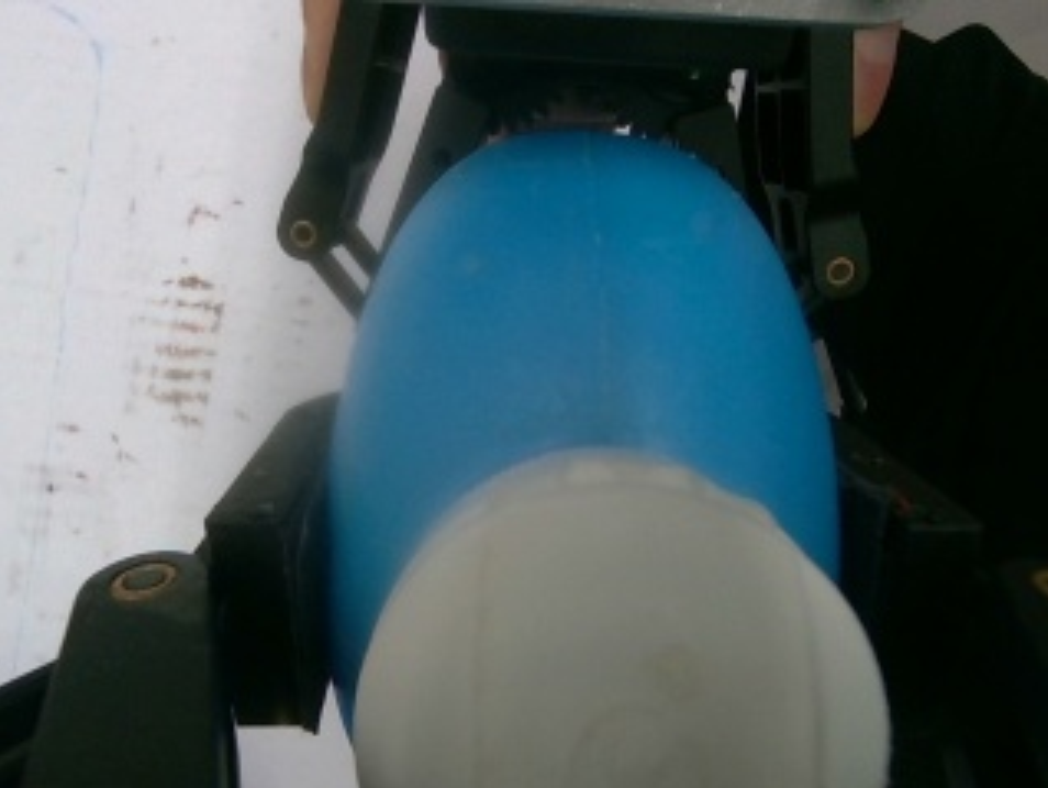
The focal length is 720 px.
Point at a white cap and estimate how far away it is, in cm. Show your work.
Pixel: (617, 647)
Edges: (380, 621), (855, 621)
Size in the image = 855 - 380 = 475 px
Actual size ≈ 3.9 cm
Depth = focal length * actual size / size in the image = 720 * 3.9 / 475 = 5.9 cm
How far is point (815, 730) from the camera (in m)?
0.053
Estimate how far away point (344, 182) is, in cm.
12.9
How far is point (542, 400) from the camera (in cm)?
6.6
